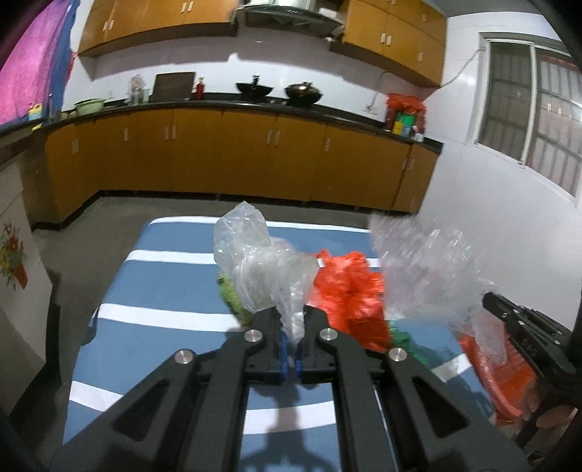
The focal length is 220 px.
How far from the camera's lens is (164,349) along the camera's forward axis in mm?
211

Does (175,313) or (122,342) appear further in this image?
(175,313)

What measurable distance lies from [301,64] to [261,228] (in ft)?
7.115

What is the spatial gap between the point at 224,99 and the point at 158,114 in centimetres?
68.1

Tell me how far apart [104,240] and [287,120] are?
1503 millimetres

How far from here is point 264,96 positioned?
5.092 feet

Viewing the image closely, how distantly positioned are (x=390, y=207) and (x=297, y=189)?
0.923 m

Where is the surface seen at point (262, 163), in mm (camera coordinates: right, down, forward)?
(-205, -547, 1593)

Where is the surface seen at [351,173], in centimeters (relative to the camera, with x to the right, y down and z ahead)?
(50.3, -52.0, 172.5)

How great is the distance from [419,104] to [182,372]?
2.622 metres

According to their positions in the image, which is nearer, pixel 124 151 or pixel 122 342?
pixel 122 342

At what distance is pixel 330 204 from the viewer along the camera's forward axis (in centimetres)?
195.9

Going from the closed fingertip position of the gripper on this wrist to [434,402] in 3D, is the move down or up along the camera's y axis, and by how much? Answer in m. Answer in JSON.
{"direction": "down", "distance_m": 0.017}

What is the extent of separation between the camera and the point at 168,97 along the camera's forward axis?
1554mm

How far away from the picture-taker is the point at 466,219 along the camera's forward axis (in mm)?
1416

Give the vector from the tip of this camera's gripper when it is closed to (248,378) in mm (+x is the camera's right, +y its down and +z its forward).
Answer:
(-14, 15, -65)

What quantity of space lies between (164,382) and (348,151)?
179.5 centimetres

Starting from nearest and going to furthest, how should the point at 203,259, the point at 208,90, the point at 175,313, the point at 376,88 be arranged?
the point at 175,313
the point at 203,259
the point at 208,90
the point at 376,88

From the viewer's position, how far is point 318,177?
5.617 ft

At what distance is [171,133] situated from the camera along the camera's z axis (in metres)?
1.345

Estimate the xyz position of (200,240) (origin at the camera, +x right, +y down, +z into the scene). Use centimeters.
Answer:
(-17.4, 0.7, 41.0)

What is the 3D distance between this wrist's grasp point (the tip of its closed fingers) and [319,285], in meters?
0.140

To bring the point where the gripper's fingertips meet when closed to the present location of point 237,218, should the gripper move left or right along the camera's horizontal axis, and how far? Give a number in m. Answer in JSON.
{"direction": "left", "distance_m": 0.047}

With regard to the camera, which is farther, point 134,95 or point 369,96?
point 369,96

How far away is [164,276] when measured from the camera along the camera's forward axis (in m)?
0.312

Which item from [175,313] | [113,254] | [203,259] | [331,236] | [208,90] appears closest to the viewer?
[175,313]

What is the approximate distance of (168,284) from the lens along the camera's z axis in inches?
11.85
